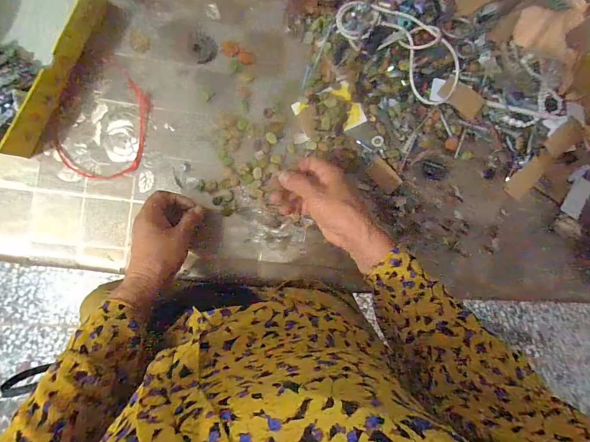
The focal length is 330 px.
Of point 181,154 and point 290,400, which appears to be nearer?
point 290,400

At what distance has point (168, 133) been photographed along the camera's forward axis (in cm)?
42.1

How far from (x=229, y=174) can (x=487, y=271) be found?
38.9 cm

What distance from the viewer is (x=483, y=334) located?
302 millimetres

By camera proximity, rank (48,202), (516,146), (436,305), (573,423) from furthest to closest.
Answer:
(516,146) → (48,202) → (436,305) → (573,423)

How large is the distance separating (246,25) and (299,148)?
0.570 feet

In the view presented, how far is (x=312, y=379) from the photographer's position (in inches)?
8.27

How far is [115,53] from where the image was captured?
399mm

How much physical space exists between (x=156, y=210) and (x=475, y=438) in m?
0.350

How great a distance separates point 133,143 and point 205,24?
0.178 m

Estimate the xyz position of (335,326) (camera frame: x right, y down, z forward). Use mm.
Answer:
(42, 108, 343)

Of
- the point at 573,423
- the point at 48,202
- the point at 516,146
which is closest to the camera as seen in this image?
the point at 573,423

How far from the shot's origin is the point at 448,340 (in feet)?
0.999

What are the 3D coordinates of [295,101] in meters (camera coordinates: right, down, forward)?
(0.000, -0.161, 0.434)

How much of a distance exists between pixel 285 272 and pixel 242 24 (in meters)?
0.332

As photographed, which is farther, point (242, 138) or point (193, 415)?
point (242, 138)

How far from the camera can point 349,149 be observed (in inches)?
17.63

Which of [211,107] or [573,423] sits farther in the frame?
[211,107]

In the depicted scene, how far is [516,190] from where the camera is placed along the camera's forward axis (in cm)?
47.7

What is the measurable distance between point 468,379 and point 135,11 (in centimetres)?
53.8

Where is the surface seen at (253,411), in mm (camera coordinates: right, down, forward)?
(-25, 112, 199)

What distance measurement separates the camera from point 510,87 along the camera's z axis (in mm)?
442

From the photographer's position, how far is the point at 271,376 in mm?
228
